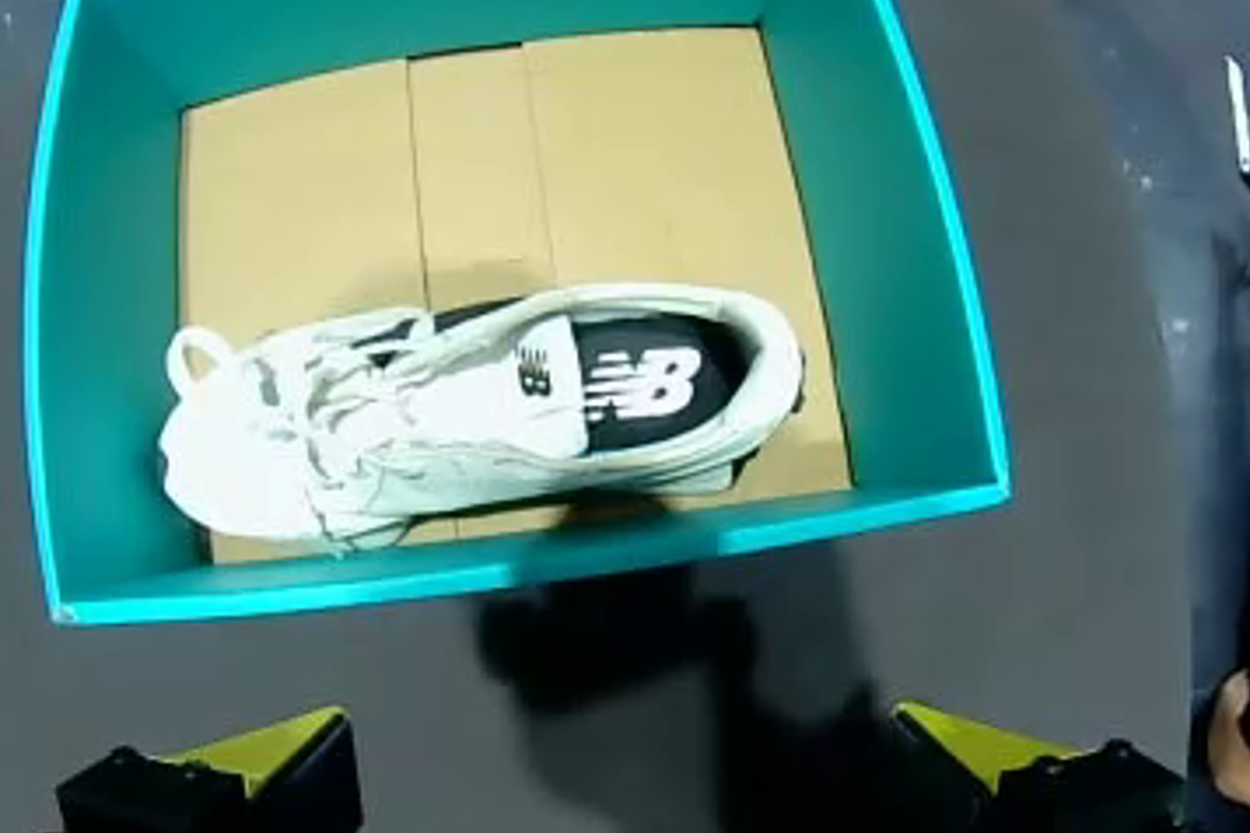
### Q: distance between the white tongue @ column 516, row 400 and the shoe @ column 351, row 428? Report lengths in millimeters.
68 millimeters.

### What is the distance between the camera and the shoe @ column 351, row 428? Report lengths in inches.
10.9 inches.

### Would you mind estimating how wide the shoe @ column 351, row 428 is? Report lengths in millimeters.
72 millimeters.

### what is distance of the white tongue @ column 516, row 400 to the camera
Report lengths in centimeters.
27.1 centimeters.

